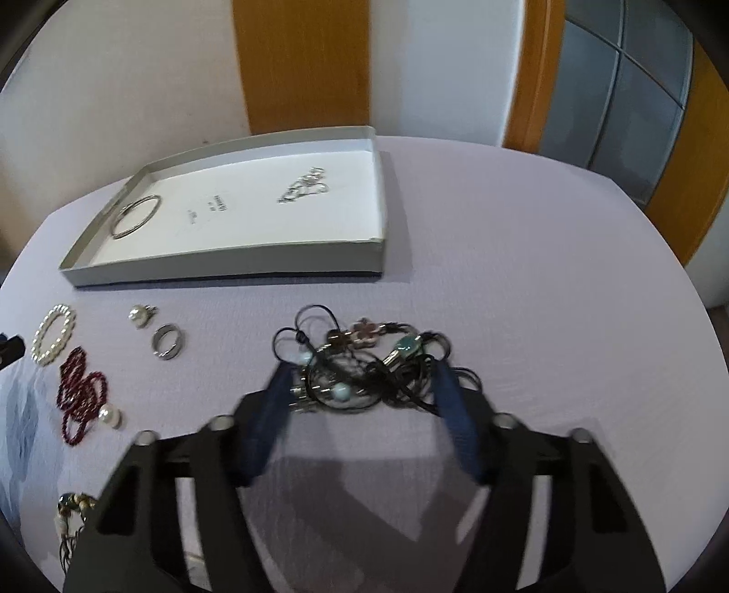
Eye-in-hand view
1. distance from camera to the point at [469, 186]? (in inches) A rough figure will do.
9 in.
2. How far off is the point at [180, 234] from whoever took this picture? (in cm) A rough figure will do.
20 cm.
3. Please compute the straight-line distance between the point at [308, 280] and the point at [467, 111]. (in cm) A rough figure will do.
33 cm.
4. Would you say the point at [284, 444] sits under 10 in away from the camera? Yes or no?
Yes.
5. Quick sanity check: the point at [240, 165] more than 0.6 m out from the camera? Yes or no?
No.
